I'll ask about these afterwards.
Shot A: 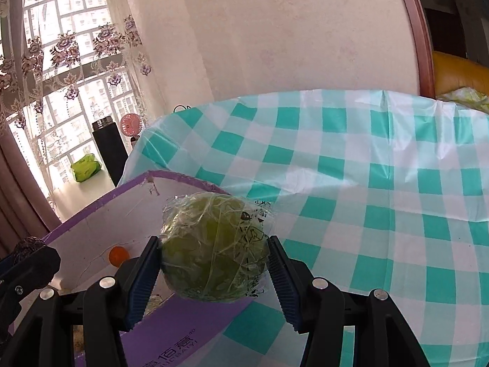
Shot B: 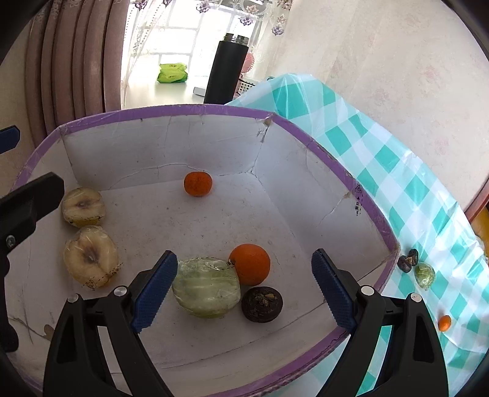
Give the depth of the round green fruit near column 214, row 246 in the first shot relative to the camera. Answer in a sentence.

From the lens, the round green fruit near column 214, row 246 in the first shot is about 9.2 centimeters away.

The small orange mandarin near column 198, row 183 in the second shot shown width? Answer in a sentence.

The small orange mandarin near column 198, row 183 in the second shot shown measures 4.1 centimeters across.

